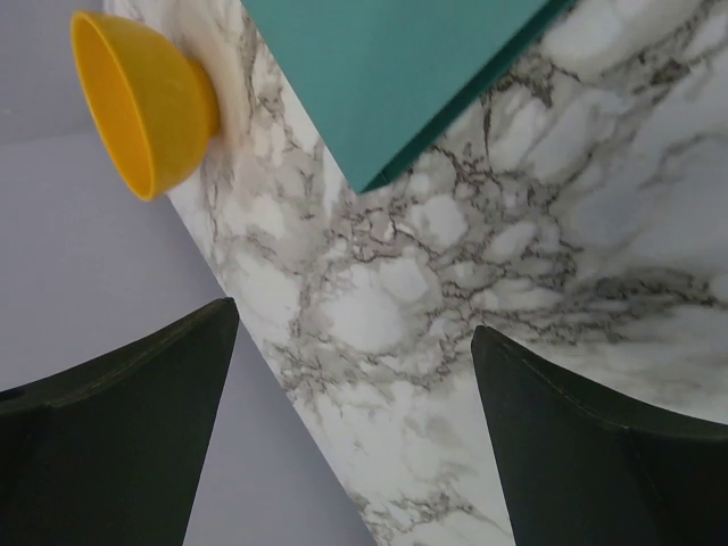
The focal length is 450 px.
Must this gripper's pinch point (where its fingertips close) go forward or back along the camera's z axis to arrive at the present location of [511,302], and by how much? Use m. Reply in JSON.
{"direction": "forward", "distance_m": 0.023}

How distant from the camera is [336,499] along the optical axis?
429mm

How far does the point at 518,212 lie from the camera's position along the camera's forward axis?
0.155 meters

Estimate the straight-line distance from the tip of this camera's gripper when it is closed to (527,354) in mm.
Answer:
60

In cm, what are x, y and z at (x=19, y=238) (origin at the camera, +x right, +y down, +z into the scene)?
(-32.6, -3.8, 41.4)

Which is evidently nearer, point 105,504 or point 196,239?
point 105,504

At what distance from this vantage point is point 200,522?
38.0 cm

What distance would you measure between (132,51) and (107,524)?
0.244 metres

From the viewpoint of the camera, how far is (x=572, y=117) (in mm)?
128

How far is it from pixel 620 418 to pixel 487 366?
0.193ft

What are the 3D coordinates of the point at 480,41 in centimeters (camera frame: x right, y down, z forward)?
(3.2, -6.7, 12.5)

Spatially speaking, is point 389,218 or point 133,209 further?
point 133,209

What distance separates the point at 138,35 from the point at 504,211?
0.755 feet

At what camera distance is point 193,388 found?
11.9 centimetres

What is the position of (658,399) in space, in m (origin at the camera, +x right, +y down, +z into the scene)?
(0.094, 0.039, 0.143)

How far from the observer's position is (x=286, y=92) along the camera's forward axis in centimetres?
23.1

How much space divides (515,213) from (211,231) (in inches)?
12.27

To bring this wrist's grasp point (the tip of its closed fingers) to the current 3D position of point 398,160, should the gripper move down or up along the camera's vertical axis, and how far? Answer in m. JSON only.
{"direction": "up", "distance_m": 0.066}

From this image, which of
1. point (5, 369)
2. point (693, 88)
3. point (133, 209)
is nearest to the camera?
point (693, 88)

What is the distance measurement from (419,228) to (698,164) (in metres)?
0.105

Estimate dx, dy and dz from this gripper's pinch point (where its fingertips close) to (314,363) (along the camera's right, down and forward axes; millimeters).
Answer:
(-34, 46, 192)

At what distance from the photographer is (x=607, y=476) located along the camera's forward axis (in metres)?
0.066

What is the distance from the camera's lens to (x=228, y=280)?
414 mm

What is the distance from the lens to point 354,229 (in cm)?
23.2

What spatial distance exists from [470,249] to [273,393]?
0.325 m

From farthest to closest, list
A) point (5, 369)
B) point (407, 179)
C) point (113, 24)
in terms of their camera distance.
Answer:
point (5, 369)
point (113, 24)
point (407, 179)

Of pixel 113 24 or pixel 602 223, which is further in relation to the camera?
pixel 113 24
